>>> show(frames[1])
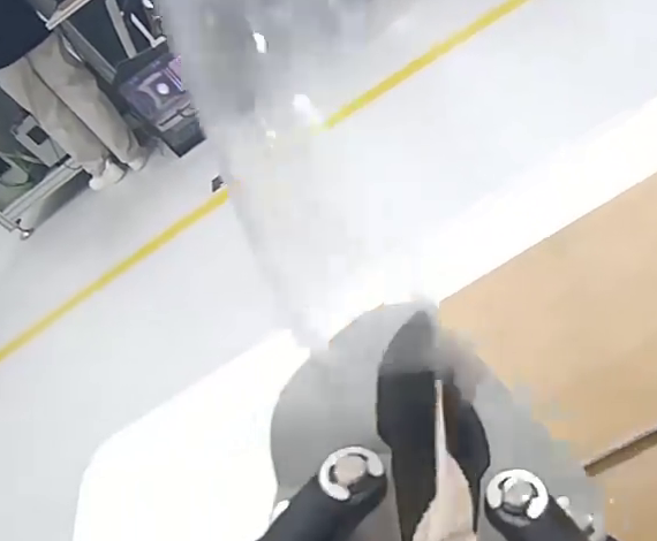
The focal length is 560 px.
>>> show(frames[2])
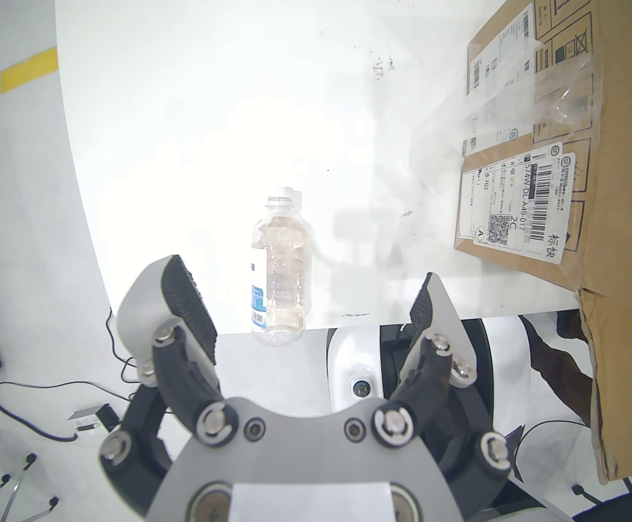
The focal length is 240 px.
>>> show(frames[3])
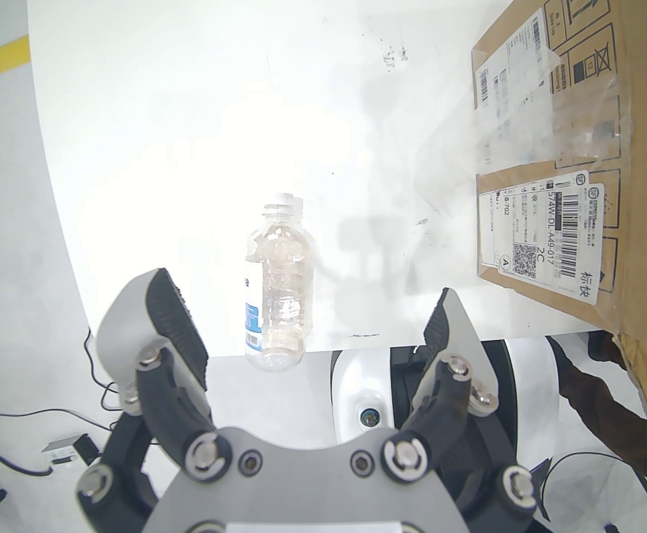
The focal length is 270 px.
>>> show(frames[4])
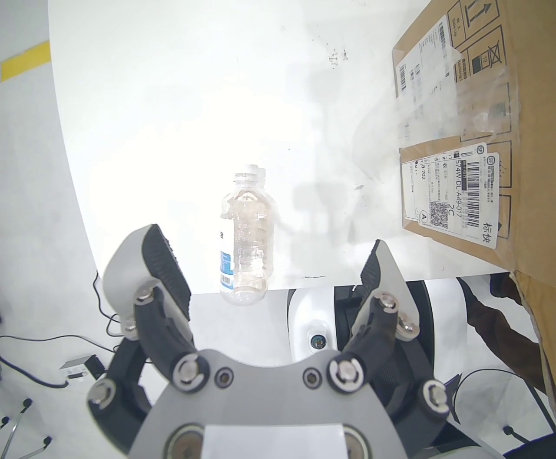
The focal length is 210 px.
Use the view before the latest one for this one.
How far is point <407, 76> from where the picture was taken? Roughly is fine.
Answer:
approx. 0.3 meters
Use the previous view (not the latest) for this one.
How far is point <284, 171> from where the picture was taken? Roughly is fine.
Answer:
approx. 0.3 meters
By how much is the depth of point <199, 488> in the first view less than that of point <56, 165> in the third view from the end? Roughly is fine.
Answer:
0.4 meters
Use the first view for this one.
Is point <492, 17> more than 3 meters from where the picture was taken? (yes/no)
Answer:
no
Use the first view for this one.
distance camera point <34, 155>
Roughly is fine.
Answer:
approx. 3.4 meters
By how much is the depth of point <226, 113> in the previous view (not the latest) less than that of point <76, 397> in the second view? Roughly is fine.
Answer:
0.9 meters
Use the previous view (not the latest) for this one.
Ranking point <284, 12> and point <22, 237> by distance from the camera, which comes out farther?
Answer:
point <22, 237>
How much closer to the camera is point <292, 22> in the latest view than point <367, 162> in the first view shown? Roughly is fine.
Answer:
1.8 meters
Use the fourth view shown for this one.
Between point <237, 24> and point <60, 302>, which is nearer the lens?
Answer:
point <237, 24>
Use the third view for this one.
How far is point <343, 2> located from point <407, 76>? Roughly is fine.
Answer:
approx. 0.1 meters
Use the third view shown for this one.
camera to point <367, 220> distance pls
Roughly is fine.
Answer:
approx. 0.3 meters
